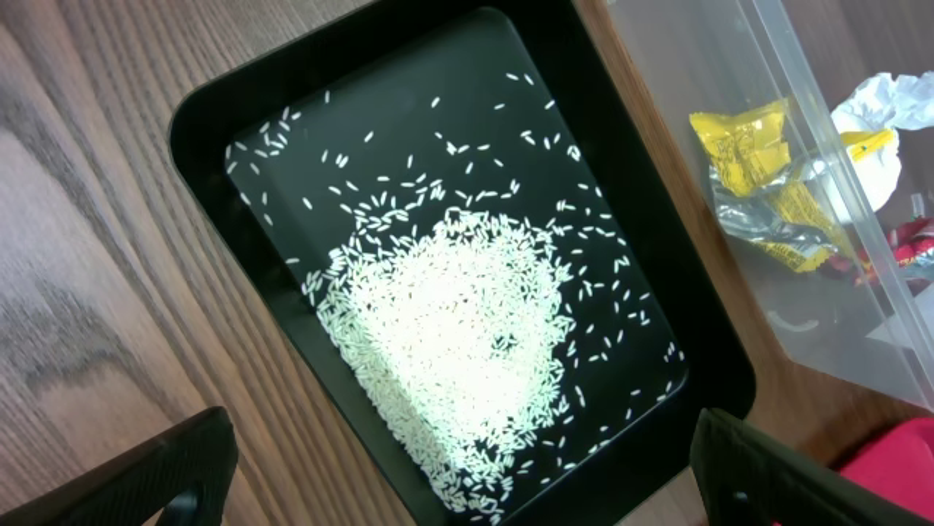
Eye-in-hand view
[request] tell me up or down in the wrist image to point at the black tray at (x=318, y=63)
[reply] Up, toward the black tray.
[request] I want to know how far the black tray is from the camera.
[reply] Maybe 21.3 centimeters.
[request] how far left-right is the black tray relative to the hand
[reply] Something like 6.7 centimeters left.
